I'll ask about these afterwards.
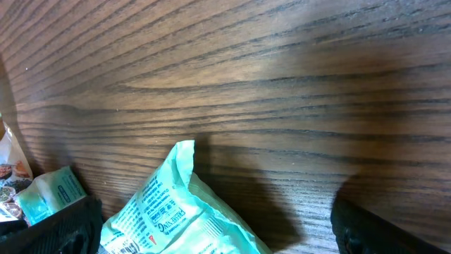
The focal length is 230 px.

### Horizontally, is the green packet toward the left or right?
left

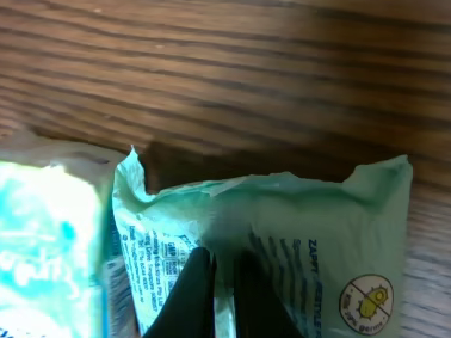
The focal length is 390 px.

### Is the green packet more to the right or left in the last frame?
right

